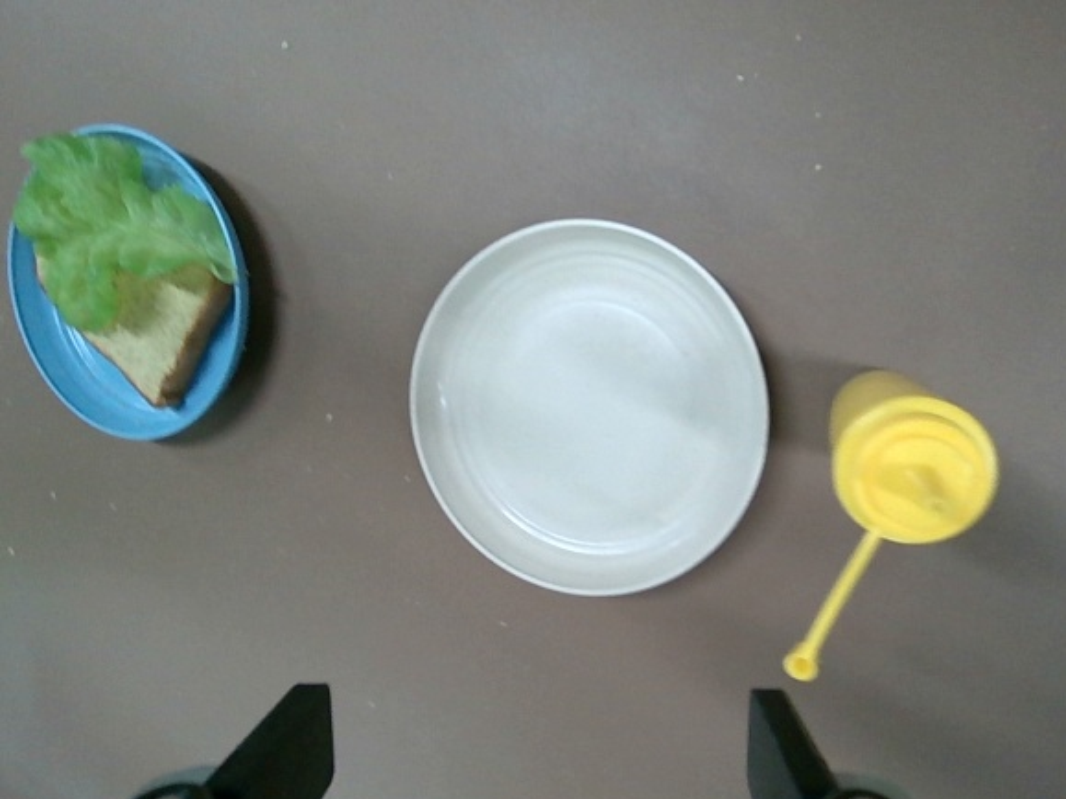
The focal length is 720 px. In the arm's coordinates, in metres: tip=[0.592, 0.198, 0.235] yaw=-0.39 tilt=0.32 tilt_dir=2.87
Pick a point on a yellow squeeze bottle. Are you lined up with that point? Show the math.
Yellow squeeze bottle: pixel (914, 468)
Where the gripper would land: (702, 494)
Offset right in the image ≈ 0.085 m
Offset up in the image ≈ 0.045 m
Image right, in the arm's axes = (cos(yaw), sin(yaw)) = (cos(-0.39), sin(-0.39)) = (0.925, -0.380)
Image up, in the arm's axes = (-sin(yaw), cos(yaw)) = (0.380, 0.925)
Move = offset right × image right + offset up × image up = 0.085 × (0.925, -0.380) + 0.045 × (0.380, 0.925) = (0.096, 0.009) m
Target = tip + move = (0.592, 0.198) + (0.096, 0.009) = (0.688, 0.207) m
Distance to move = √(0.096² + 0.009²) = 0.096 m
Lined up (within 0.02 m)? 0.096 ≥ 0.02, so no
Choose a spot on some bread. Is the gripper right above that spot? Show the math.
Bread: pixel (157, 341)
Where the gripper would land: (702, 494)
Offset right in the image ≈ -0.354 m
Offset up in the image ≈ 0.083 m
Image right, in the arm's axes = (cos(yaw), sin(yaw)) = (cos(-0.39), sin(-0.39)) = (0.925, -0.380)
Image up, in the arm's axes = (-sin(yaw), cos(yaw)) = (0.380, 0.925)
Move = offset right × image right + offset up × image up = -0.354 × (0.925, -0.380) + 0.083 × (0.380, 0.925) = (-0.296, 0.211) m
Target = tip + move = (0.592, 0.198) + (-0.296, 0.211) = (0.296, 0.409) m
Distance to move = √((-0.296)² + 0.211²) = 0.364 m
Lined up (within 0.02 m)? 0.364 ≥ 0.02, so no
